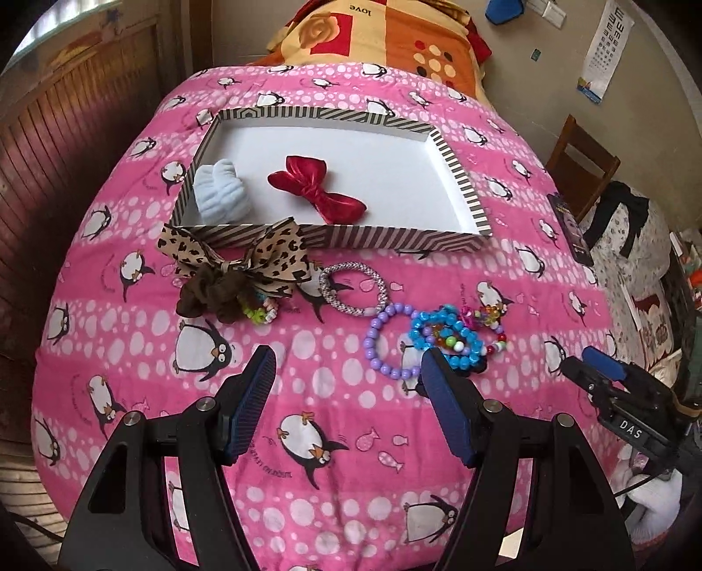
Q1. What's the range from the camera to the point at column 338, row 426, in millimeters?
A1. Its depth is about 190 mm.

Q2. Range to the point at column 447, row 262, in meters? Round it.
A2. About 0.28 m from the camera.

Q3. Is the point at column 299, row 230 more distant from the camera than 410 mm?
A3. no

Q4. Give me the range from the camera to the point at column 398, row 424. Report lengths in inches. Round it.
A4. 8 in.

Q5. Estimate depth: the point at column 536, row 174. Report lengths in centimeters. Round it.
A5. Close to 43 cm.

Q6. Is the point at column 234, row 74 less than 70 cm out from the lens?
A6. yes

